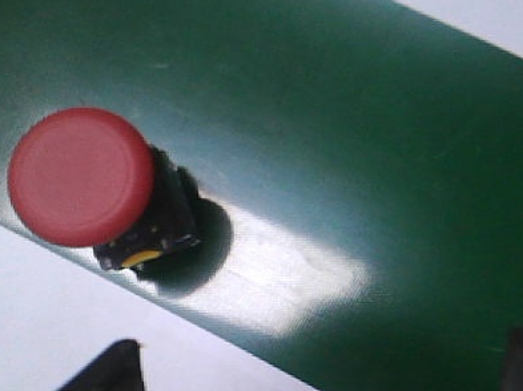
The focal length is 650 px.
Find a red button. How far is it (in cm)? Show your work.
Location: (80, 169)
Edge pixels: (30, 228), (132, 126)
Size in the image = √((132 − 30)² + (228 − 126)²) = 144 px
Real size ≈ 3.9 cm
Distance = focal length × real size / size in the image = 650 × 3.9 / 144 = 17.6 cm
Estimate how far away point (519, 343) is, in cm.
10.6
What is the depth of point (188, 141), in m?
0.25
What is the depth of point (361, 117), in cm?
24.9
